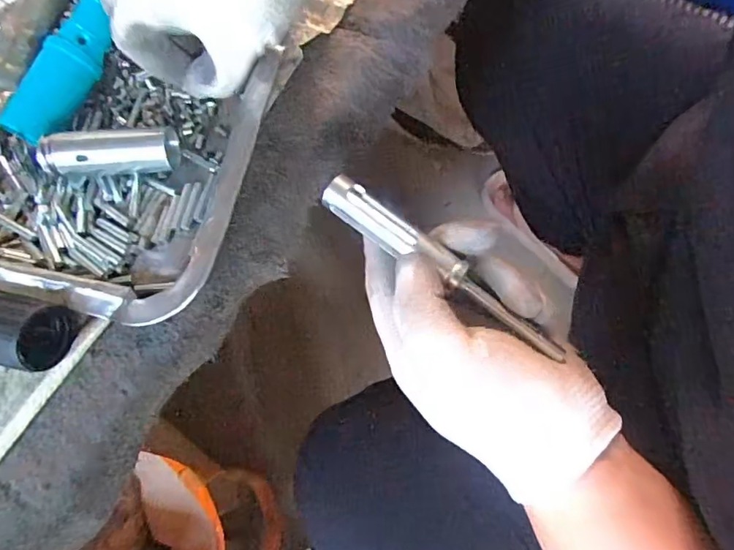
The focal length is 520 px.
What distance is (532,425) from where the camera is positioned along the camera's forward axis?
0.670ft

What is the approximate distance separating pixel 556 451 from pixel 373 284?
0.351 feet

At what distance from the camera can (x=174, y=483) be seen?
21.94 inches

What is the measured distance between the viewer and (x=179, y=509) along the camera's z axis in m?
0.569

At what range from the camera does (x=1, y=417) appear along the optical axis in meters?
0.265

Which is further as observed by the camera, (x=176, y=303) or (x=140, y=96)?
(x=140, y=96)

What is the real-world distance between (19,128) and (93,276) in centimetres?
9.6

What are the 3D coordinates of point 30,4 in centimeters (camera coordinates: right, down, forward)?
(-20.6, -16.5, 32.1)

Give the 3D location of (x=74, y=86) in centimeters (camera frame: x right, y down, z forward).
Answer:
(-16.5, -10.7, 29.7)

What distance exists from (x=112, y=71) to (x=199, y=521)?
466 mm

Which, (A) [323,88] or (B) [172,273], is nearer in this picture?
(B) [172,273]

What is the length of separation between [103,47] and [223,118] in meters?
0.083

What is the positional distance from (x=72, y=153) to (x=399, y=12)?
7.95 inches

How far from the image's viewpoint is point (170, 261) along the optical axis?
0.276 metres

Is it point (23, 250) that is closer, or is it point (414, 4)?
point (23, 250)

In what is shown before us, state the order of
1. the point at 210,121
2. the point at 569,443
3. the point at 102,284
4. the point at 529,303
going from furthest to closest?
the point at 210,121 → the point at 102,284 → the point at 529,303 → the point at 569,443

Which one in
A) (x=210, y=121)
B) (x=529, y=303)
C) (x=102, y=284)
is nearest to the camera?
(x=529, y=303)

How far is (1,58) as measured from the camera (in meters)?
0.310

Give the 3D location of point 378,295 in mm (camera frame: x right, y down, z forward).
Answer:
(5, 10, 249)

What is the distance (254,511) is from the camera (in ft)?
2.132

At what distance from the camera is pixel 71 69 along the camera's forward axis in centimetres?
29.3

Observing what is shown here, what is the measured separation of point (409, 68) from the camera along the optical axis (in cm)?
33.0

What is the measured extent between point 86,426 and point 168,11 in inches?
7.95
